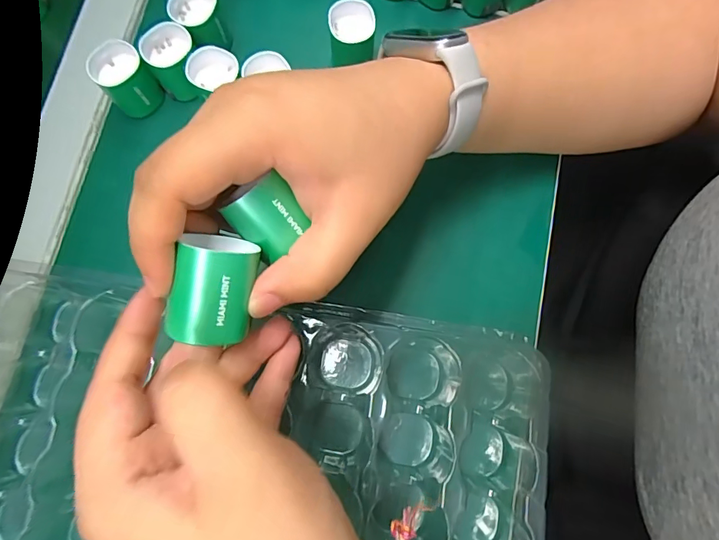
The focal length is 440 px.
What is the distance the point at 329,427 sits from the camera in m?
0.25

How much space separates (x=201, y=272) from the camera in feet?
0.49

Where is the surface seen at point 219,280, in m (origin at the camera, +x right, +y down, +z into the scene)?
(-0.049, 0.004, 0.153)

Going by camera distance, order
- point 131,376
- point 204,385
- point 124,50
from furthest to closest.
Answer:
point 124,50 → point 131,376 → point 204,385

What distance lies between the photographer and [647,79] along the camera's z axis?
23.1 centimetres

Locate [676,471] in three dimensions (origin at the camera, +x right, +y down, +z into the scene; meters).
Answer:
(0.132, 0.084, 0.184)

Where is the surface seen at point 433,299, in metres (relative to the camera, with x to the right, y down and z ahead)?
(0.045, 0.018, 0.267)

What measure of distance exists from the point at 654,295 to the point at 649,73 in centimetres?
11.5

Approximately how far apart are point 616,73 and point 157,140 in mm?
280

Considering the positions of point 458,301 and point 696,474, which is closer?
point 696,474

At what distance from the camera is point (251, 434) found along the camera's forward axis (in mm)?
120

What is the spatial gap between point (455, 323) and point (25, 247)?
0.27 meters

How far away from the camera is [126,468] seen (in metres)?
0.14

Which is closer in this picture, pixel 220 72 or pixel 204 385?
pixel 204 385

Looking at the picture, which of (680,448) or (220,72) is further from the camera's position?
(220,72)

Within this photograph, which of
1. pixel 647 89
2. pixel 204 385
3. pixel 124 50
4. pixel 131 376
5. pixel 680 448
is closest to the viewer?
pixel 204 385

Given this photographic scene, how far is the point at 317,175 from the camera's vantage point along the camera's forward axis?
0.521 ft

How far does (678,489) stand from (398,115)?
0.621 ft

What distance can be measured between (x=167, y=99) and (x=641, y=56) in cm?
27.9

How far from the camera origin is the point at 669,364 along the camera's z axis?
0.20 m

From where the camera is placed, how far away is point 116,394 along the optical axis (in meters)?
0.15

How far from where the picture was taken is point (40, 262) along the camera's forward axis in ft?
0.88

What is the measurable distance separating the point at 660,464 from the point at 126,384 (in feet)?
0.72
